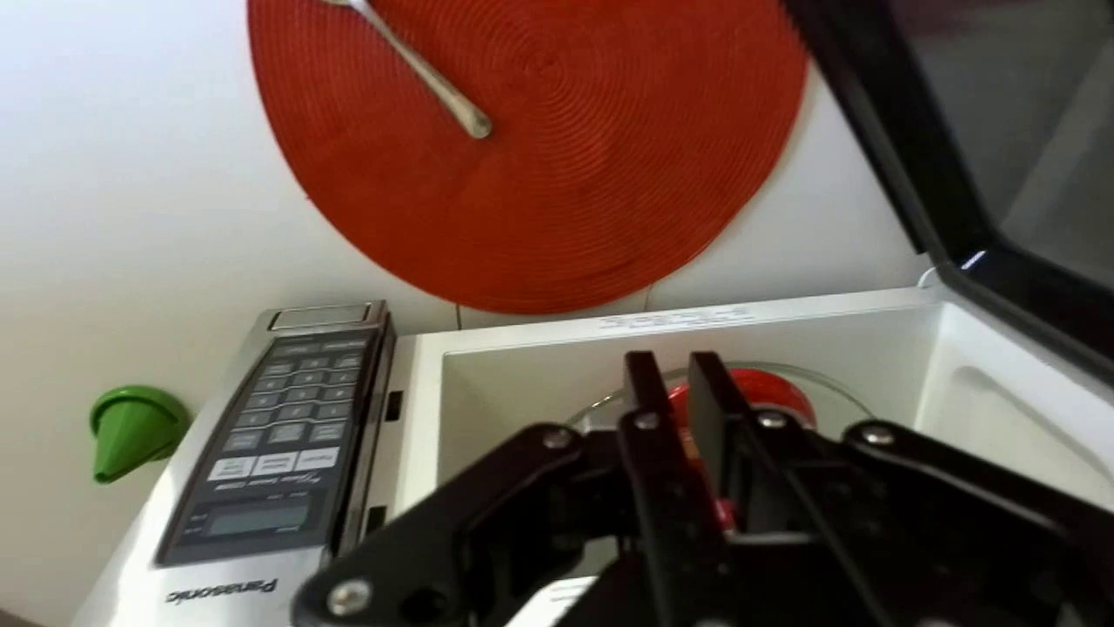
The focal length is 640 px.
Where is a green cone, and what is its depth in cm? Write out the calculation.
Location: (137, 431)
Opposite edges: (116, 388), (149, 461)
Apparent size = √((149 - 116)² + (461 - 388)²) = 80 px
Actual size ≈ 6.3 cm
Depth = focal length × actual size / apparent size = 640 × 6.3 / 80 = 50.4 cm
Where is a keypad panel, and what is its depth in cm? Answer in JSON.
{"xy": [291, 418], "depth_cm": 34.1}
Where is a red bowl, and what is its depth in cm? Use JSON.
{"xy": [775, 393], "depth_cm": 45.3}
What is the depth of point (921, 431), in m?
0.55
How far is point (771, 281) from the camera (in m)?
0.54
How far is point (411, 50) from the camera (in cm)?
41.2
